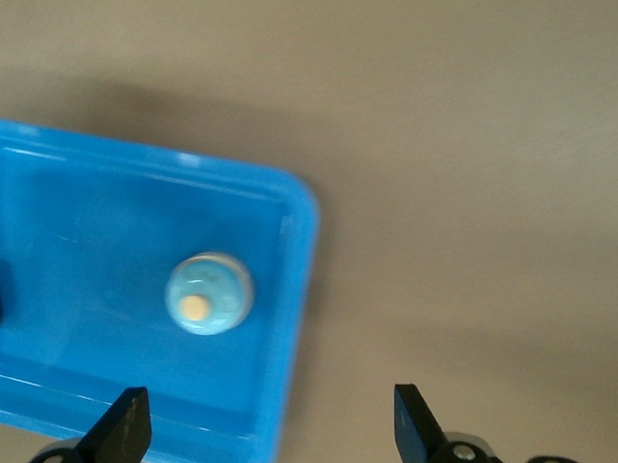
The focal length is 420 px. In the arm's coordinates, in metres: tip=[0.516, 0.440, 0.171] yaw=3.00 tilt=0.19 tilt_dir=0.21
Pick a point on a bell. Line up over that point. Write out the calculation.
Bell: at (207, 293)
Spot straight below the gripper: (321, 277)
Error right in the picture ≈ -0.078 m
Error up in the picture ≈ -0.003 m
Picture right, in the arm's axes = (cos(yaw), sin(yaw)) = (cos(3.00), sin(3.00)) = (-0.990, 0.141)
Picture up, in the arm's axes = (-sin(yaw), cos(yaw)) = (-0.141, -0.990)
Move = error right · picture right + error up · picture up = -0.078 · (-0.990, 0.141) + (-0.003) · (-0.141, -0.990) = (0.078, -0.008) m
New position = tip + move = (0.516, 0.440) + (0.078, -0.008) = (0.594, 0.432) m
Length of the move = √(0.078² + (-0.008)²) = 0.078 m
Lined up before moving (within 0.02 m)? 0.078 ≥ 0.02, so no
